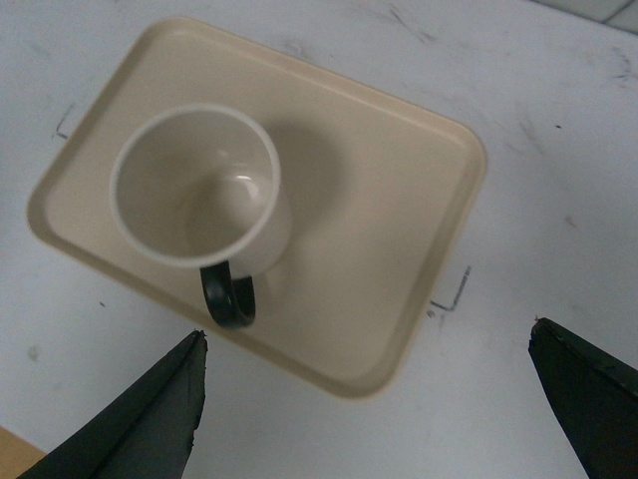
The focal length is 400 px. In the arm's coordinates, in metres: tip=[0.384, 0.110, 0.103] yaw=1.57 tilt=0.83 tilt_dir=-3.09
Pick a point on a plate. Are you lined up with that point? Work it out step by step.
Plate: pixel (399, 240)
Going straight down, the gripper lands at: (342, 357)
Offset right in the picture ≈ 0.043 m
Offset up in the picture ≈ 0.083 m
Picture right, in the arm's axes = (cos(yaw), sin(yaw)) = (cos(1.57), sin(1.57)) = (0.001, 1.000)
Picture up, in the arm's axes = (-sin(yaw), cos(yaw)) = (-1.000, 0.001)
Move = offset right · picture right + offset up · picture up = 0.043 · (0.001, 1.000) + 0.083 · (-1.000, 0.001) = (-0.083, 0.043) m
New position = tip + move = (0.384, 0.110) + (-0.083, 0.043) = (0.301, 0.153) m
Length of the move = √((-0.083)² + 0.043²) = 0.093 m
Lined up (within 0.02 m)? 0.093 ≥ 0.02, so no
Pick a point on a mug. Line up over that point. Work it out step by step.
Mug: pixel (194, 191)
Going straight down, the gripper lands at: (342, 357)
Offset right in the picture ≈ -0.111 m
Offset up in the picture ≈ 0.119 m
Picture right, in the arm's axes = (cos(yaw), sin(yaw)) = (cos(1.57), sin(1.57)) = (0.001, 1.000)
Picture up, in the arm's axes = (-sin(yaw), cos(yaw)) = (-1.000, 0.001)
Move = offset right · picture right + offset up · picture up = -0.111 · (0.001, 1.000) + 0.119 · (-1.000, 0.001) = (-0.119, -0.111) m
New position = tip + move = (0.384, 0.110) + (-0.119, -0.111) = (0.265, -0.001) m
Length of the move = √((-0.119)² + (-0.111)²) = 0.163 m
Lined up before the move (within 0.02 m)? 0.163 ≥ 0.02, so no
